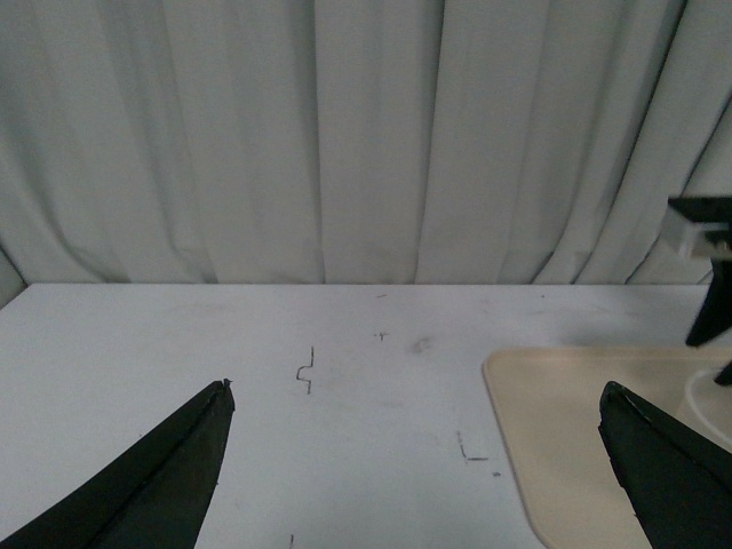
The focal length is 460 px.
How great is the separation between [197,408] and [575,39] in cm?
49.7

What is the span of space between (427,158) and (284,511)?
36.8cm

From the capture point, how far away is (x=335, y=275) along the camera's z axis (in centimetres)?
60.2

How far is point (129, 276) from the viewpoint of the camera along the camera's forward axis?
597mm

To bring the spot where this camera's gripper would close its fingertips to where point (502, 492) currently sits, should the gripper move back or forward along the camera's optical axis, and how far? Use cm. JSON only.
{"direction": "forward", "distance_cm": 25.1}

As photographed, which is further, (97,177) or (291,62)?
(97,177)

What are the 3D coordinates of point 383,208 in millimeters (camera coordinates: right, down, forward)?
(21, -85, 535)

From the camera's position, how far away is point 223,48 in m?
0.43

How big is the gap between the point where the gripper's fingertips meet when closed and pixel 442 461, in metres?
0.31

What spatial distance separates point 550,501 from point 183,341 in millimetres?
398

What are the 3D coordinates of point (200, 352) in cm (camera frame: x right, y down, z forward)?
(-18.0, 7.8, 49.7)

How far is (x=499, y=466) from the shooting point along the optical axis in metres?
0.37

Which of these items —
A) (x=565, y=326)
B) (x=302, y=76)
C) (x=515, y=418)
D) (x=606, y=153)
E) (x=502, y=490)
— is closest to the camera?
(x=502, y=490)

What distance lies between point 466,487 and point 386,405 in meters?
0.11

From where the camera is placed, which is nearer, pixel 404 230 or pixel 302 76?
pixel 302 76

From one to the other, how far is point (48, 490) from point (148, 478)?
1.256ft

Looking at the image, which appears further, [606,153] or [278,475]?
[606,153]

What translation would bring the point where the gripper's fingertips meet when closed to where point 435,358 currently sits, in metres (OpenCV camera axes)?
(0.066, 0.062, 0.389)

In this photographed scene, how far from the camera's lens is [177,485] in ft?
0.26

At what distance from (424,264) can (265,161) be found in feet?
0.77

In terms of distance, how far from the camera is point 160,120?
18.62 inches

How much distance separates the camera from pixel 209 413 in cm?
8.8

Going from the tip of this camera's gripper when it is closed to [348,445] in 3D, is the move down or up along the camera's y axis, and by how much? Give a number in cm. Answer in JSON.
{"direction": "down", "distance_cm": 12.0}

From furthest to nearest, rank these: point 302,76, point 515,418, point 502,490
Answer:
point 302,76
point 515,418
point 502,490

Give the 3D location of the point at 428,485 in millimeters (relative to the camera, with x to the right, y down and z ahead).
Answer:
(50, 161, 359)

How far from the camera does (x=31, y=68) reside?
1.446ft

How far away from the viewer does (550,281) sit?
2.032 feet
